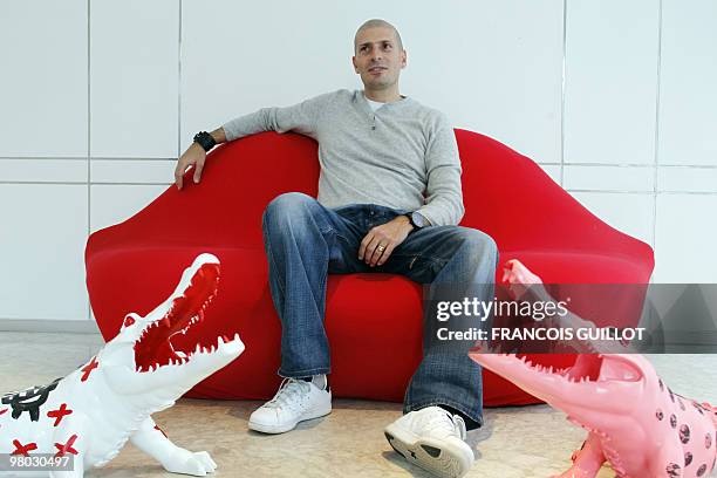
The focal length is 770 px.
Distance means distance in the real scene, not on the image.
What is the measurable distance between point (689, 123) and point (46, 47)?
8.96 ft

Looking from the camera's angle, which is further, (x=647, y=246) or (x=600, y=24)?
(x=600, y=24)

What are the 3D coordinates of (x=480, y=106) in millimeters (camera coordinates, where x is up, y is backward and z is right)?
(553, -3191, 509)

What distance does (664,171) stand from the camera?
3.22m

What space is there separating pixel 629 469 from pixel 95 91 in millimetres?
2709

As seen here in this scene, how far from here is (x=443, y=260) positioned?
6.18 feet

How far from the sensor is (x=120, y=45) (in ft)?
10.6

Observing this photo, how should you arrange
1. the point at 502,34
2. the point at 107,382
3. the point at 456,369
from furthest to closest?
the point at 502,34
the point at 456,369
the point at 107,382

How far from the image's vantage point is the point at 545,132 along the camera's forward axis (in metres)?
3.20

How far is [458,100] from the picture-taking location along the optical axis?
3191 millimetres

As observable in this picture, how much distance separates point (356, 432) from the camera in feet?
5.87

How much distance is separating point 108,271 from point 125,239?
25 centimetres

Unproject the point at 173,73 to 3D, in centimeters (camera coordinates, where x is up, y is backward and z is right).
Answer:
(70, -323, -78)

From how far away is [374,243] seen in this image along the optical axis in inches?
76.7

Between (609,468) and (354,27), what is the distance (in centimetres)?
217

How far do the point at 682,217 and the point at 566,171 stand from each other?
1.75 feet

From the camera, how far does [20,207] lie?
10.7ft

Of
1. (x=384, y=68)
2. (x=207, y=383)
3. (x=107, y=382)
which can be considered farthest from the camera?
(x=384, y=68)

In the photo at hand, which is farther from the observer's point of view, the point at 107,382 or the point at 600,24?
the point at 600,24

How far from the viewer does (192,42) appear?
3.22m

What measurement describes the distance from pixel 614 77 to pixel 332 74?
1174 millimetres

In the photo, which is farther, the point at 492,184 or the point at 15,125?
the point at 15,125

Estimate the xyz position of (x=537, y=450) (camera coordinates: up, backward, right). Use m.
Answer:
(-0.46, -1.68, 0.39)
